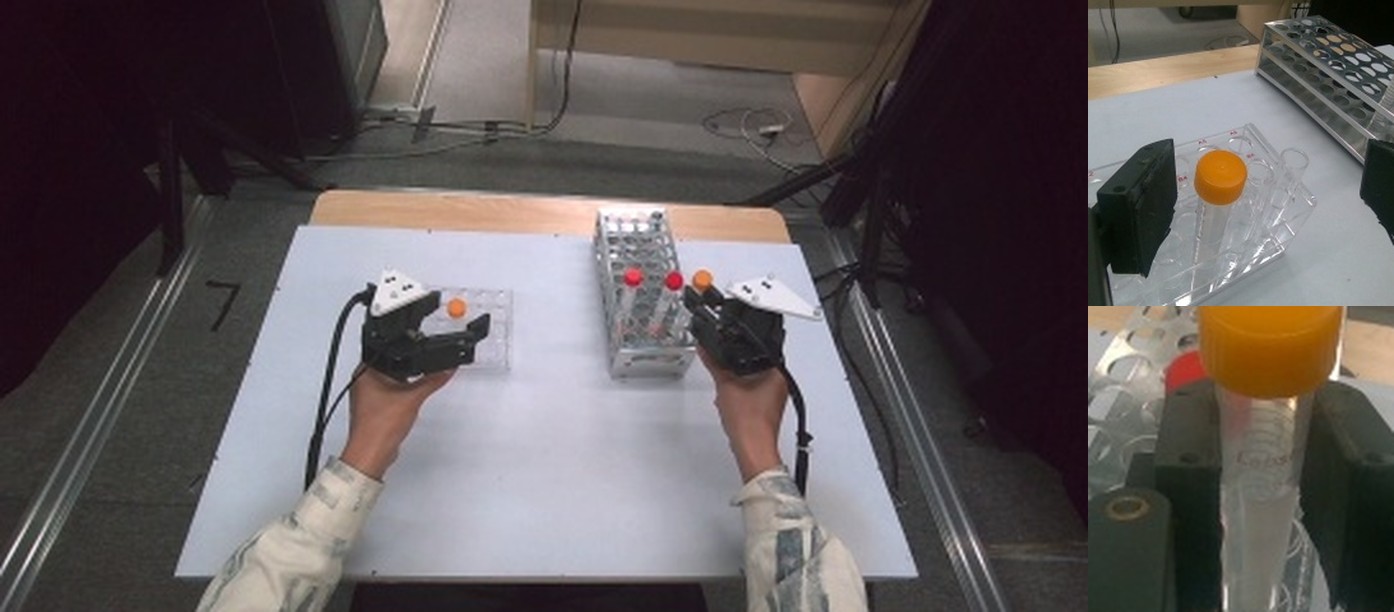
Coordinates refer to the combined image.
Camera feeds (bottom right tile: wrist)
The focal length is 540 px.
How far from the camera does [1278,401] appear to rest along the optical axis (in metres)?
0.07

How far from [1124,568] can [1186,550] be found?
0.02 m

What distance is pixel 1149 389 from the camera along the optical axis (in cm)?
21.8

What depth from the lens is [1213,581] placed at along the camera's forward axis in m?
0.08

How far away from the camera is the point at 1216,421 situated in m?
0.09

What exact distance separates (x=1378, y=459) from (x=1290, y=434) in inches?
0.53

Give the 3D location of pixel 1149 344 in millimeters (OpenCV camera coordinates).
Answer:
(-42, -52, 240)

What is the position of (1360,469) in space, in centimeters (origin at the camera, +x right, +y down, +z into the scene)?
(1.6, 0.1, 7.5)

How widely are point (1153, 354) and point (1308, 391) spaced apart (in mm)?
170

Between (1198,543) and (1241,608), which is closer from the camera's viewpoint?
(1198,543)

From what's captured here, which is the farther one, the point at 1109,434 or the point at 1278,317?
the point at 1109,434

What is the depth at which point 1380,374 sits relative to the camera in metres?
0.39

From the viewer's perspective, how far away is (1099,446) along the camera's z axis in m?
0.20

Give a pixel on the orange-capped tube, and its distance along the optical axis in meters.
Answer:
[1265, 431], 0.080 meters

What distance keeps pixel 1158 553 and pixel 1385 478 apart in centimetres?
3.3

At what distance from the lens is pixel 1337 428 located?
82mm

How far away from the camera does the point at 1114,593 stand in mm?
58

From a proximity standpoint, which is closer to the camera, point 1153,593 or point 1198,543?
point 1153,593
